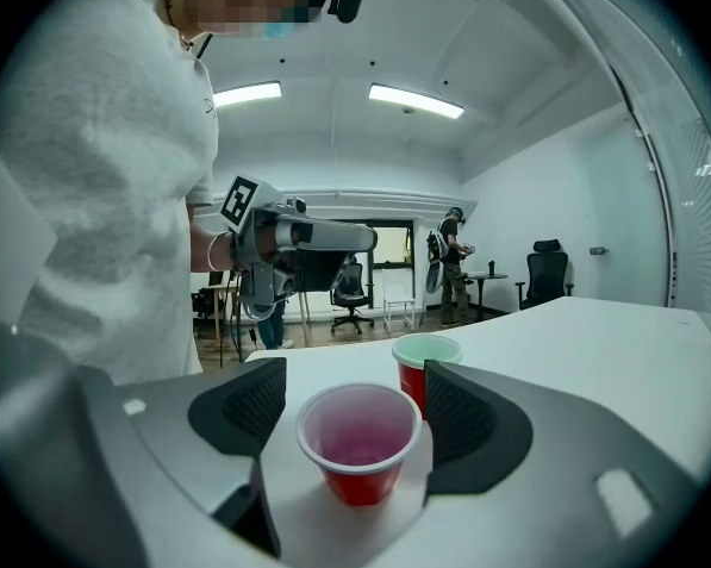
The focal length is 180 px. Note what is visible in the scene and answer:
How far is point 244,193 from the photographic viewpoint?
19.8cm

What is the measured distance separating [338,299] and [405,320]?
1.240 meters

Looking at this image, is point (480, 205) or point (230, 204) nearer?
point (230, 204)

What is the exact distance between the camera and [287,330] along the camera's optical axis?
9.061 ft

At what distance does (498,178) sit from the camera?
229.6 centimetres

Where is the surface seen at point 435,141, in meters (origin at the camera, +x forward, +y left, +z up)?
(2.853, -1.626, 2.870)

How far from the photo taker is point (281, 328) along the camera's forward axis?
1.896 meters

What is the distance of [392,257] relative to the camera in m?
3.649

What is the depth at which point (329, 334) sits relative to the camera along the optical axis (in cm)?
261.8

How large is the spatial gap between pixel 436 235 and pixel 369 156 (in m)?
1.989

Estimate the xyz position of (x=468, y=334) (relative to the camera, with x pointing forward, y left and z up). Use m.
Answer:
(0.406, -0.284, -0.129)

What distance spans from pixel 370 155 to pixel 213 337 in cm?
408.2

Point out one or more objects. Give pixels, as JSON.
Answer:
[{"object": "green cup", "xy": [425, 355]}, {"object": "pink cup", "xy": [359, 438]}]

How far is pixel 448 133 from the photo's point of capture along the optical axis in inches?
102.69

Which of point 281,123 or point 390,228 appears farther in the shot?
point 390,228

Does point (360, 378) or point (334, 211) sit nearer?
point (360, 378)

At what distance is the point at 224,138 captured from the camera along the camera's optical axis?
7.429ft

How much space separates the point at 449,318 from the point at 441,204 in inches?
79.86
